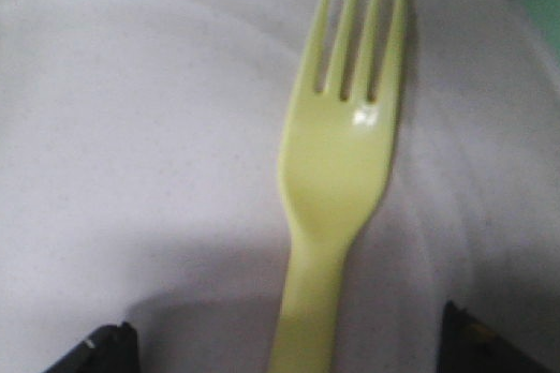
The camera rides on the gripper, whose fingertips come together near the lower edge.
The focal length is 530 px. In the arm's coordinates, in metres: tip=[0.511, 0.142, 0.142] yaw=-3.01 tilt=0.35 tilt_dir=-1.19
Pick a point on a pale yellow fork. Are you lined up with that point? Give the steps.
Pale yellow fork: at (336, 153)
Where the gripper would land: (291, 355)
Offset right in the picture ≈ 0.011 m
Offset up in the picture ≈ 0.046 m
Picture right, in the arm's axes = (cos(yaw), sin(yaw)) = (cos(-3.01), sin(-3.01)) = (-0.991, -0.131)
Picture up, in the arm's axes = (-sin(yaw), cos(yaw)) = (0.131, -0.991)
Move = offset right × picture right + offset up × picture up = 0.011 × (-0.991, -0.131) + 0.046 × (0.131, -0.991) = (-0.005, -0.047) m
Target = tip + move = (0.511, 0.142) + (-0.005, -0.047) = (0.506, 0.095) m
Distance to move = √((-0.005)² + (-0.047)²) = 0.047 m
Lined up (within 0.02 m)? 0.047 ≥ 0.02, so no
